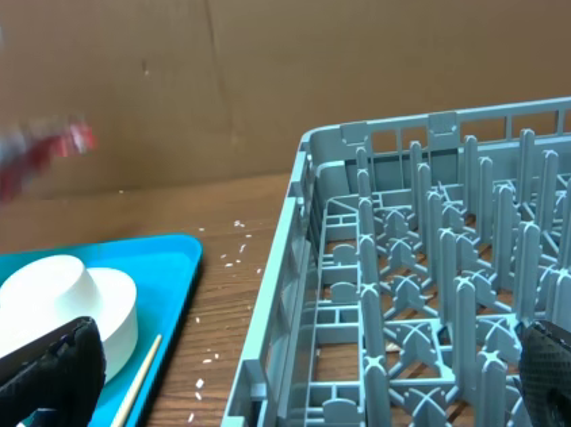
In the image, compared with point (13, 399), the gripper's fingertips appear higher.
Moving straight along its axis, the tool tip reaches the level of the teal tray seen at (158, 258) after 32.5 centimeters.
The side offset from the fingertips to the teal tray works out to 16.6 centimeters left.
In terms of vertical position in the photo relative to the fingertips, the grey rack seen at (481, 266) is further up.
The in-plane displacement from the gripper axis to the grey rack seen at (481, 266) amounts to 14.5 centimeters right and 15.1 centimeters down.
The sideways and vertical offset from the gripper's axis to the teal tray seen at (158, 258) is 16.6 centimeters left and 20.3 centimeters down.
